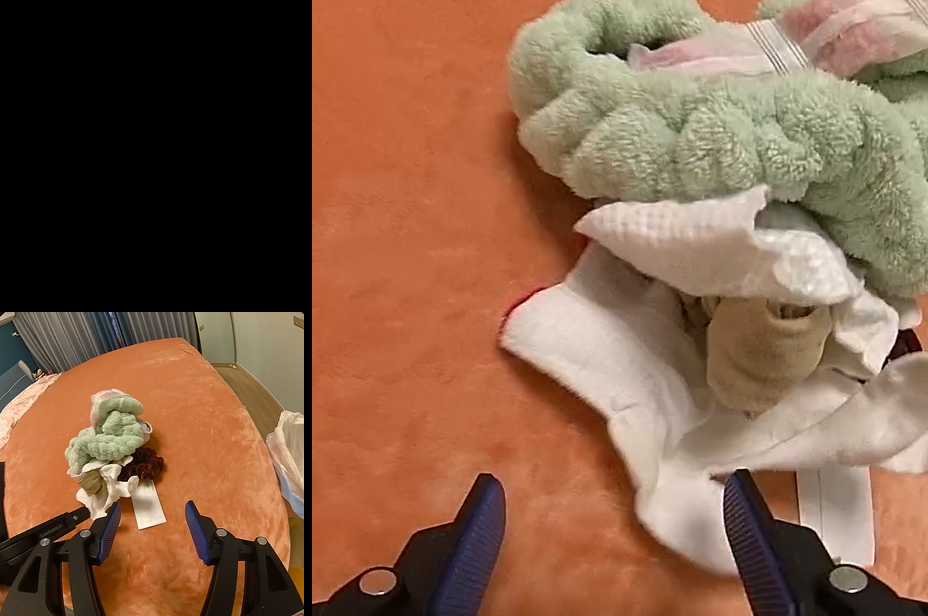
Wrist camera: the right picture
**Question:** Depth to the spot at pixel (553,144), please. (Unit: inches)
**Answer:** 5.8 inches.

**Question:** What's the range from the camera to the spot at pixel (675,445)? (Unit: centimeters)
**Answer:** 14.1 centimeters.

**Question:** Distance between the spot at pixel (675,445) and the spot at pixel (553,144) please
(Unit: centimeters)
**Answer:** 9.5 centimeters.

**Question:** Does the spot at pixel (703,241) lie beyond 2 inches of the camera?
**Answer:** Yes.

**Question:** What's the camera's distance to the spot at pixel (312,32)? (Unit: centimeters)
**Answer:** 17.6 centimeters.

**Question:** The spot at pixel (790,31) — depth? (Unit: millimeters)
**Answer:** 153 millimeters.

